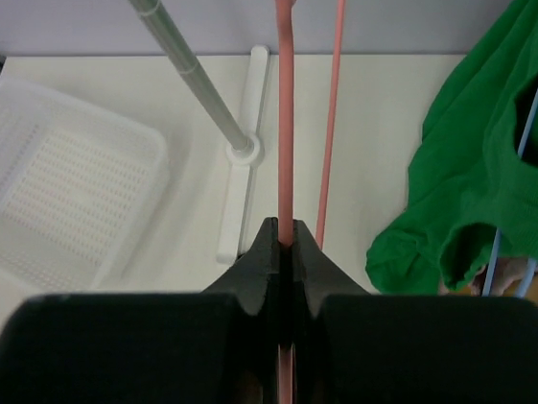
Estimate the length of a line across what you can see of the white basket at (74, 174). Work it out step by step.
True size: about 26.2 cm
Edges: (19, 282), (88, 103)
Apparent size = sqrt((88 - 19)^2 + (282 - 103)^2) = 192 px
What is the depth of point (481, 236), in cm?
31.2
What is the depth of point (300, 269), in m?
0.092
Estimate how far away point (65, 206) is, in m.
0.622
